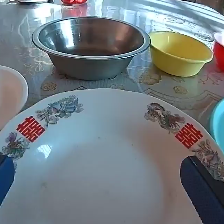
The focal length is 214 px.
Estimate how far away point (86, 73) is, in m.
0.280
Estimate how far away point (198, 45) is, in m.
0.347
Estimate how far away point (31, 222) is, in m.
0.130
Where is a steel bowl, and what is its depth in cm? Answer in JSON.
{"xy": [91, 47], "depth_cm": 37.2}
